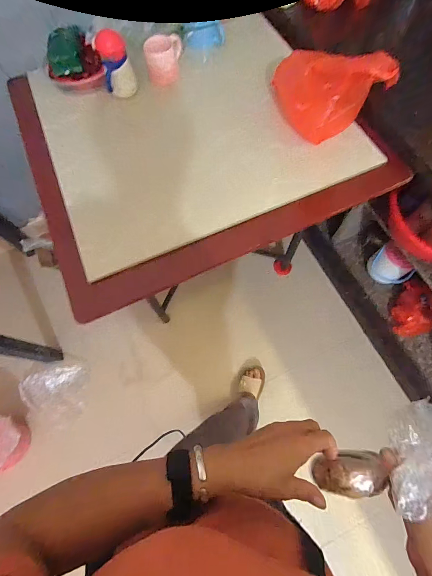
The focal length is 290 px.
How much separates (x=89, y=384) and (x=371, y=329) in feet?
4.26

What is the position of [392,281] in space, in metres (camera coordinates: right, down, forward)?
(0.753, -0.028, 1.219)

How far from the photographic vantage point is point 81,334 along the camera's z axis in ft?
4.48

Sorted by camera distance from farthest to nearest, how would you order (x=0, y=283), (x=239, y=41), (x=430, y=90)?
1. (x=0, y=283)
2. (x=239, y=41)
3. (x=430, y=90)

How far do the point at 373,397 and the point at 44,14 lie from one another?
1816mm

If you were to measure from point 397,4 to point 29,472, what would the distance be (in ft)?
6.94

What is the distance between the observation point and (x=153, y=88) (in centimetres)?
88.7

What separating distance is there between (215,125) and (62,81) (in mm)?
479

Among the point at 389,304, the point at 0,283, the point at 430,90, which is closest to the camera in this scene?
the point at 430,90

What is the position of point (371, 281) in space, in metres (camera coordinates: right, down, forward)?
(0.704, -0.032, 1.292)

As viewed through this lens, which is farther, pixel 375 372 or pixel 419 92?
pixel 375 372

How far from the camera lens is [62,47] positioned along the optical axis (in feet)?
2.68

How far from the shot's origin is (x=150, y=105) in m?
0.89

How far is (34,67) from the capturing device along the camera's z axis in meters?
0.91

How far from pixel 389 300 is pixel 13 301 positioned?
180.0 cm

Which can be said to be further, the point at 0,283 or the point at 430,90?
the point at 0,283

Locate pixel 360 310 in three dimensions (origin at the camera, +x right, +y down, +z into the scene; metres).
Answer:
(0.672, 0.105, 1.327)

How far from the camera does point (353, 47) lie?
952 millimetres

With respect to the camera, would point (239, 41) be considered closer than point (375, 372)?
Yes

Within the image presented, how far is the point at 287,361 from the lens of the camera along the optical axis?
143.4cm

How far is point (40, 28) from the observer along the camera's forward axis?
85.7 cm

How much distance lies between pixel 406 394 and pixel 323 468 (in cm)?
104.7

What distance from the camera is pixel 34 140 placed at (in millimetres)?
846
